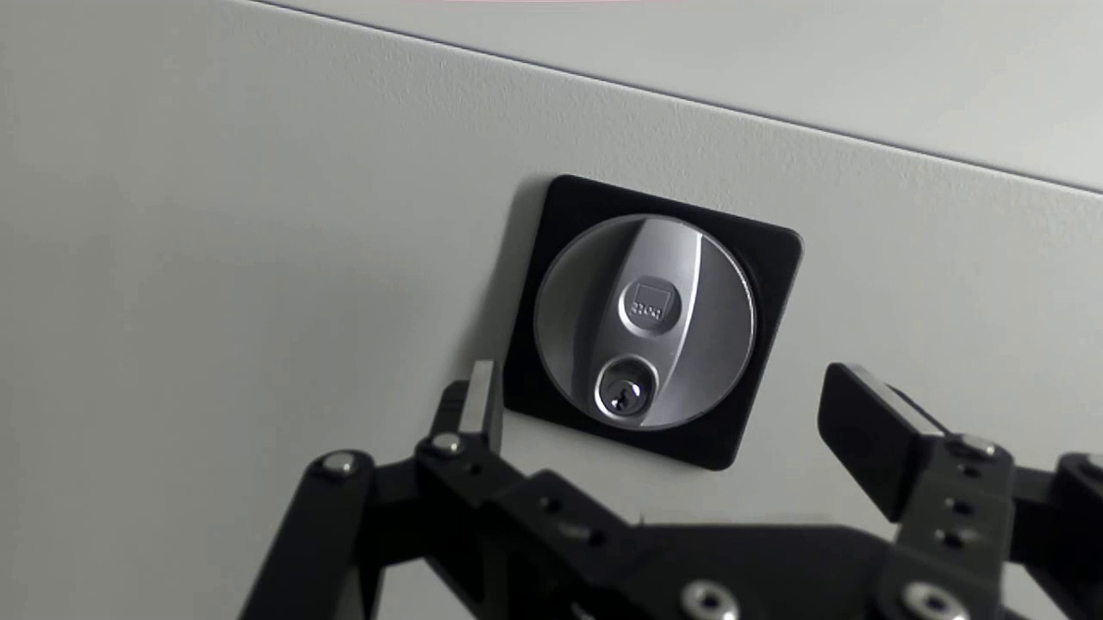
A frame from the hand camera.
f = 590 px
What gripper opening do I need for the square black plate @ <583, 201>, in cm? 8.6 centimeters
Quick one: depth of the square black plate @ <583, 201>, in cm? 20.2 centimeters
